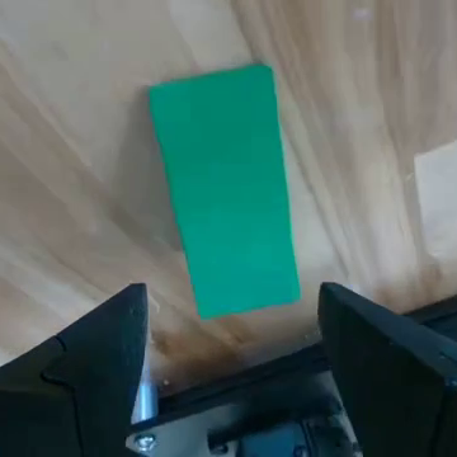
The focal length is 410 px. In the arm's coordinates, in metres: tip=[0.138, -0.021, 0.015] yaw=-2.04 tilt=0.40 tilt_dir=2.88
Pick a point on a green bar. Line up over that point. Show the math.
Green bar: at (226, 191)
Where the gripper would land: (232, 268)
Offset right in the image ≈ -0.002 m
Offset up in the image ≈ 0.022 m
Image right, in the arm's axes = (cos(yaw), sin(yaw)) = (cos(-2.04), sin(-2.04)) = (-0.452, -0.892)
Image up, in the arm's axes = (-sin(yaw), cos(yaw)) = (0.892, -0.452)
Move = offset right * image right + offset up * image up = -0.002 * (-0.452, -0.892) + 0.022 * (0.892, -0.452) = (0.021, -0.008) m
New position = tip + move = (0.138, -0.021) + (0.021, -0.008) = (0.159, -0.029) m
Length of the move = sqrt(0.021^2 + (-0.008)^2) = 0.022 m
Lined up to begin with (within 0.02 m)? 0.022 >= 0.02, so no
